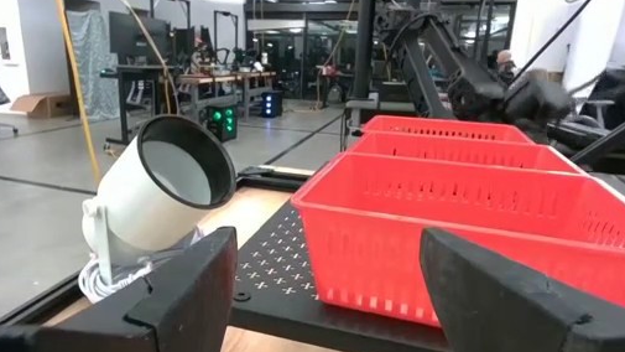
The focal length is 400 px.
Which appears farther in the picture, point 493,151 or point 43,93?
point 43,93

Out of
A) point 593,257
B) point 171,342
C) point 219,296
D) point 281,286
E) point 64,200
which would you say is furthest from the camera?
point 64,200

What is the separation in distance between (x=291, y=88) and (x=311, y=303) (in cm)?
600.4

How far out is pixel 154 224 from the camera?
0.382 meters

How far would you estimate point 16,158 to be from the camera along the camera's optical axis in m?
3.890

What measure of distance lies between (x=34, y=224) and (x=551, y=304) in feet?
10.684

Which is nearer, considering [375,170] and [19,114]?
[375,170]

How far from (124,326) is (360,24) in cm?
133.4

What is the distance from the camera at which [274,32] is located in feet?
19.375

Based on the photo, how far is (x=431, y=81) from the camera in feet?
2.427

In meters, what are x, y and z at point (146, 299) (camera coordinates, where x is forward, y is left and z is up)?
(0.065, 0.027, -0.020)

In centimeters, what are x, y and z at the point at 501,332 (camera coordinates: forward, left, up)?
(7.4, -3.4, -2.8)

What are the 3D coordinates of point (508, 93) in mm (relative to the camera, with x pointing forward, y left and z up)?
(585, -280, 119)

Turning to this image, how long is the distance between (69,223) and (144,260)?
2.751 meters

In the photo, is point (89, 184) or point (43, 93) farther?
point (43, 93)

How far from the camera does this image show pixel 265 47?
5978mm

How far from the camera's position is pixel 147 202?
1.201ft

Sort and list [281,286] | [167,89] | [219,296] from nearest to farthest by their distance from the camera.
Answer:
[219,296] → [281,286] → [167,89]

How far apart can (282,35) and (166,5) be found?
1674 mm

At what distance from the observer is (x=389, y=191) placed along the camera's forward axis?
0.322 meters

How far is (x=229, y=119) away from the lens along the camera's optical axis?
475.8 cm

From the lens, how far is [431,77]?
0.747 m

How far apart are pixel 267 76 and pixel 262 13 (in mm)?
946
